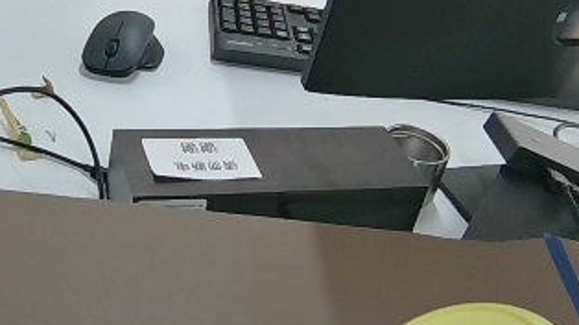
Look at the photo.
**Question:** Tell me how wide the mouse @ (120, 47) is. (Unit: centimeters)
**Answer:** Around 7.6 centimeters.

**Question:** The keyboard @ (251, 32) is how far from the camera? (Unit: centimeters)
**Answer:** Around 91.5 centimeters.

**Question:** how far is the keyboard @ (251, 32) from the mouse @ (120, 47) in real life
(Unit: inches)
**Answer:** Around 6.4 inches.

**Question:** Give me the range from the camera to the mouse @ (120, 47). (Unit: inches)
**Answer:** Around 32.4 inches.

